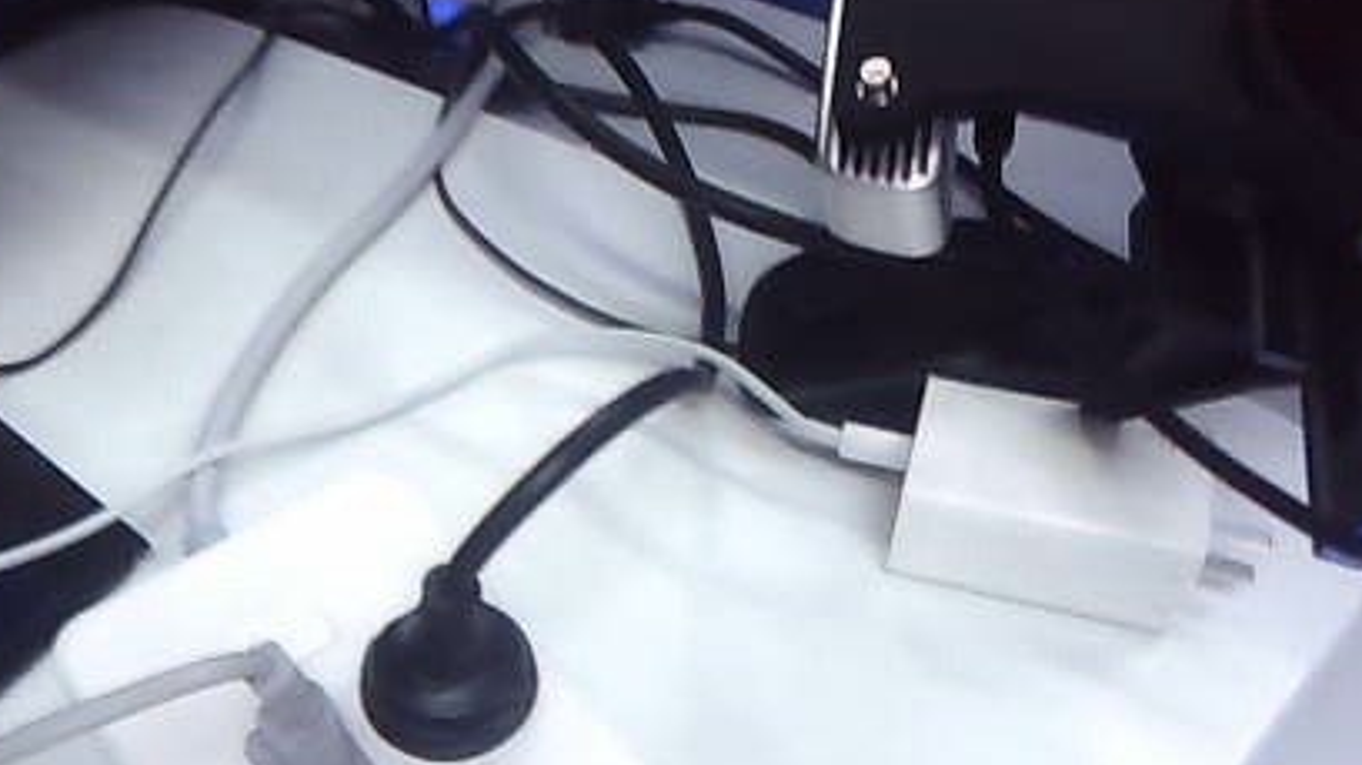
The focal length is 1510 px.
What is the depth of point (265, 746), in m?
0.310
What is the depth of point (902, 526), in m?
0.367
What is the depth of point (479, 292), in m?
0.459
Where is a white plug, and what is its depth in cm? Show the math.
Pixel: (1036, 502)
Opposite edges: (905, 471), (1211, 539)
Size in pixels = √((1211 − 905)² + (539 − 471)²) = 313 px
Physical size ≈ 6.9 cm
Distance = focal length × physical size / size in pixels = 1510 × 6.9 / 313 = 33.3 cm
